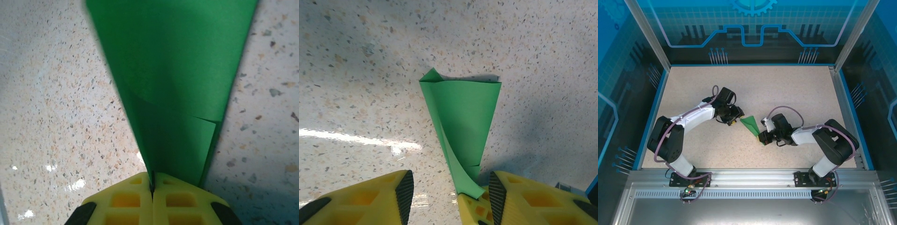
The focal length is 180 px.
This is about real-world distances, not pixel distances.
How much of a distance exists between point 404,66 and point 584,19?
8.43 inches

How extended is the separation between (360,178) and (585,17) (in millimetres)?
288

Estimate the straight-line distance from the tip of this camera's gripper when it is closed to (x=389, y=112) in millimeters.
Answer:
76

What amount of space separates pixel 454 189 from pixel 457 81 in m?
0.14

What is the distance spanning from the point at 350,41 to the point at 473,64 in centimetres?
9.6

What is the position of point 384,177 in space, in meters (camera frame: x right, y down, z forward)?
(-0.028, 0.029, 0.079)

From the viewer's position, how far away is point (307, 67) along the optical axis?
0.11 m

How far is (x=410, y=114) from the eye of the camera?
151 mm

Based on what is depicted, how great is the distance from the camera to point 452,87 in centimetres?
16.0

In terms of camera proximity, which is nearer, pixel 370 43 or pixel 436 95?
pixel 370 43

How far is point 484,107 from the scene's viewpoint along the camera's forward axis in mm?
186

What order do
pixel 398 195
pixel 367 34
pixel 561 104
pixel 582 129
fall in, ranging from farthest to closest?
pixel 582 129, pixel 561 104, pixel 367 34, pixel 398 195

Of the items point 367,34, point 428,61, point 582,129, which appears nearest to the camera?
point 367,34

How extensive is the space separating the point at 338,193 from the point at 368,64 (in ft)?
0.28

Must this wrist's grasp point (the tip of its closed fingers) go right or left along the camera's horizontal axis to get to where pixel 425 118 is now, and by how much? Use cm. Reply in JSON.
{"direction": "left", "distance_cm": 2.2}

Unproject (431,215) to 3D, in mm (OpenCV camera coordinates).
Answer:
(-20, 127, 223)

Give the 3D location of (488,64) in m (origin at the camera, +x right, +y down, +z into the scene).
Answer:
(0.037, -0.044, 0.168)

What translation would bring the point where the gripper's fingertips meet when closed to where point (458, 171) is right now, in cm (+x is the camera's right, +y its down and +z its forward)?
(1.0, 3.0, 10.6)

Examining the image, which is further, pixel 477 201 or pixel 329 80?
pixel 477 201

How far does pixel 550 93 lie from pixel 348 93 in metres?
0.23

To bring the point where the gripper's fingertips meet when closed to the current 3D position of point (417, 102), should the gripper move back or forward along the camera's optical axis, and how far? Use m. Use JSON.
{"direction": "forward", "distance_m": 0.057}

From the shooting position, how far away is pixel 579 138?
34.3cm

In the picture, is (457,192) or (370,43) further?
(457,192)

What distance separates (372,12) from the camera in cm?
11.0

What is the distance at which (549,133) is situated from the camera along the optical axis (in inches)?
10.93

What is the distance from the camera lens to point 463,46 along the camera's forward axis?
14.8cm

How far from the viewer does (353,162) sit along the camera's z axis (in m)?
0.14
